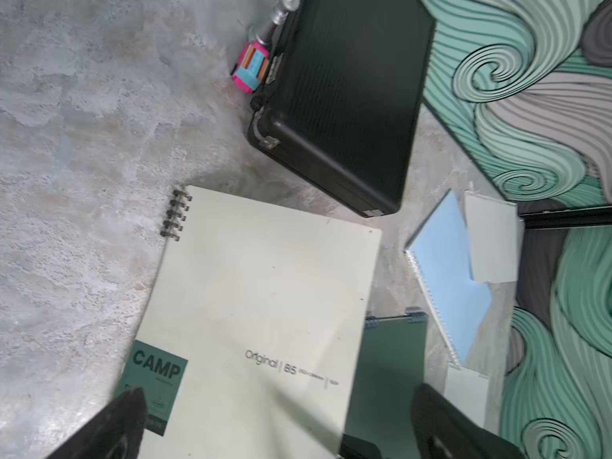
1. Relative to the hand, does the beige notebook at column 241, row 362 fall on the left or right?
Left.
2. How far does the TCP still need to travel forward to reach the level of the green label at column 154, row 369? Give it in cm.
9 cm.
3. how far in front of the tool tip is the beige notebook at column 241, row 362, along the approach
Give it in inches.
3 in.
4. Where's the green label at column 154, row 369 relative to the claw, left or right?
Left.
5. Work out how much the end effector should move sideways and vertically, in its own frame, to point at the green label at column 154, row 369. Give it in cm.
Left 10 cm and down 10 cm.
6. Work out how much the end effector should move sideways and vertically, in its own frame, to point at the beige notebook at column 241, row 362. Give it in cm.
Left 3 cm and down 9 cm.
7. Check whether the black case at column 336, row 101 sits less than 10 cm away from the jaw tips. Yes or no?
No.
